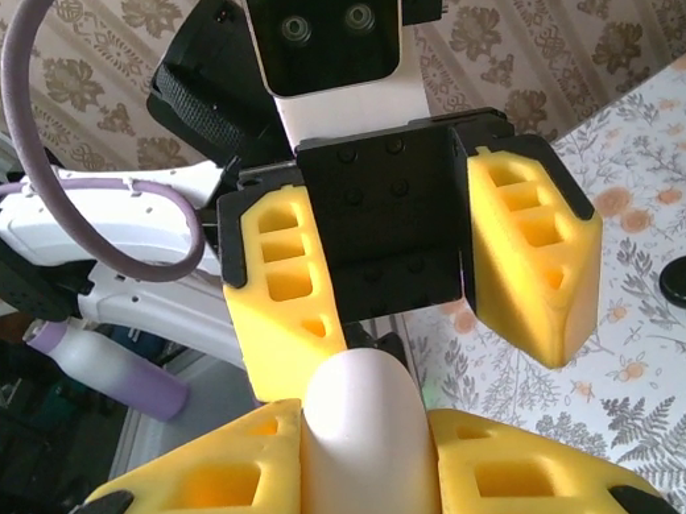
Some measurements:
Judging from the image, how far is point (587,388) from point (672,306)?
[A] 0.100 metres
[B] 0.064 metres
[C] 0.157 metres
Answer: A
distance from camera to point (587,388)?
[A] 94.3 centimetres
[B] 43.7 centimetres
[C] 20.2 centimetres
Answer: B
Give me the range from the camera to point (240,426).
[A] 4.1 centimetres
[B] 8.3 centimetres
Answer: B
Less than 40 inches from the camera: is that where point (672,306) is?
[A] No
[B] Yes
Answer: B
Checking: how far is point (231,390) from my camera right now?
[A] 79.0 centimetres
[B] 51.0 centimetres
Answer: A
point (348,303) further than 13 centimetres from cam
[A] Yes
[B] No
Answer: A
